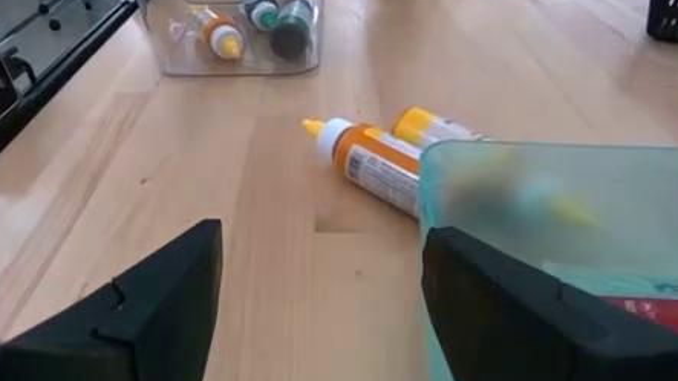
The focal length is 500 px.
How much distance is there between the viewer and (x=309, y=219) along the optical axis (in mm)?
284

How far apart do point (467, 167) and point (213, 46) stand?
0.922ft

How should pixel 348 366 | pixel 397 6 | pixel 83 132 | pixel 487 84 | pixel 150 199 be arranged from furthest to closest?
pixel 397 6 → pixel 487 84 → pixel 83 132 → pixel 150 199 → pixel 348 366

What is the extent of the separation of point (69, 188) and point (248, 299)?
15.5 cm

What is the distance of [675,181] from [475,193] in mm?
76

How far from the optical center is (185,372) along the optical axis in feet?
0.258

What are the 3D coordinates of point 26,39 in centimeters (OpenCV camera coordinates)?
(-185.9, -89.9, 270.5)

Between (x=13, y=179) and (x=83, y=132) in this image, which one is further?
(x=83, y=132)

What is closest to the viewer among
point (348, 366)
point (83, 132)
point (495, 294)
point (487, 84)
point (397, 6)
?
point (495, 294)

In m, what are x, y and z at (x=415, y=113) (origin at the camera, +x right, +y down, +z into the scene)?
(0.047, -0.048, 0.317)

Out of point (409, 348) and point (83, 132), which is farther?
point (83, 132)

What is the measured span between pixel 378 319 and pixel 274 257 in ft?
0.206

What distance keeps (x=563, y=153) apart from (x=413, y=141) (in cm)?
10.3

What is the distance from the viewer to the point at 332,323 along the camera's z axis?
231mm

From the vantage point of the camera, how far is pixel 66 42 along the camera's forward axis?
264.4 cm

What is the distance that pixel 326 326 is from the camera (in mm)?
229

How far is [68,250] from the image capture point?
261 millimetres

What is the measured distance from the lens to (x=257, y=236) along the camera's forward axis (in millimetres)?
273

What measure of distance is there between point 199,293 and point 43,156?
0.314m

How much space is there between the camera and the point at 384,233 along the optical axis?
277 mm

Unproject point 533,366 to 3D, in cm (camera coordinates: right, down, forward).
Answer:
(2.6, 2.4, 7.3)

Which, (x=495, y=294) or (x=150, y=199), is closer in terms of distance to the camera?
(x=495, y=294)

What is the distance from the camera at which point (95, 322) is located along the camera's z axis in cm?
6.0
